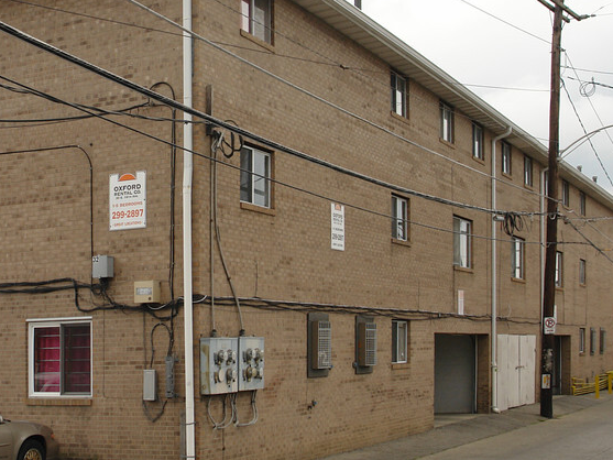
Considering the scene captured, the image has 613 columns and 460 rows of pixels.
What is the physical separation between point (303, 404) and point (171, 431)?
3718mm

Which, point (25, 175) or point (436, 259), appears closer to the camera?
point (25, 175)

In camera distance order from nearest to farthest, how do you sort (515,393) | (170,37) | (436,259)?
(170,37) < (436,259) < (515,393)

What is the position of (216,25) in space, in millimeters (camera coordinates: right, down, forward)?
(-1359, -3105, 16436)

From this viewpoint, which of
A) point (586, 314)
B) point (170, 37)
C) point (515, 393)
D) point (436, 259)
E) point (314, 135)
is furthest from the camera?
point (586, 314)

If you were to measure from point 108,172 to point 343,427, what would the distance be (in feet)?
23.6

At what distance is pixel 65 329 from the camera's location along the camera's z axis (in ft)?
55.2

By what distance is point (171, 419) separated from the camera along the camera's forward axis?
618 inches

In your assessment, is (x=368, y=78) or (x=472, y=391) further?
(x=472, y=391)

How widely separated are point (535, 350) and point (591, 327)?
1109 cm

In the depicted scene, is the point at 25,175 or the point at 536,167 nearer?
the point at 25,175

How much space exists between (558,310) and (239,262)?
82.6ft

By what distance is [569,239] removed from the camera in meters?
42.3

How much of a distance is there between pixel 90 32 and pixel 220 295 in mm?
4618

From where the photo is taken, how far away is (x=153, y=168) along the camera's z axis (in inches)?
638

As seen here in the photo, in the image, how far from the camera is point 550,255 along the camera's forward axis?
29.5 m

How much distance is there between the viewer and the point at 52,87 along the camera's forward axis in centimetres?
1711

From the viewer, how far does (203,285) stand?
15.8m

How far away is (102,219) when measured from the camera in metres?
16.5

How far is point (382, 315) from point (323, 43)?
598 cm

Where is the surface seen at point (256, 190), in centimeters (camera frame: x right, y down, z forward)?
(-81, -64, 1795)

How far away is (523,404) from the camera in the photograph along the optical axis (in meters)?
34.0

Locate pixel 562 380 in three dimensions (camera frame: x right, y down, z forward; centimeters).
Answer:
(925, 542, 4212)
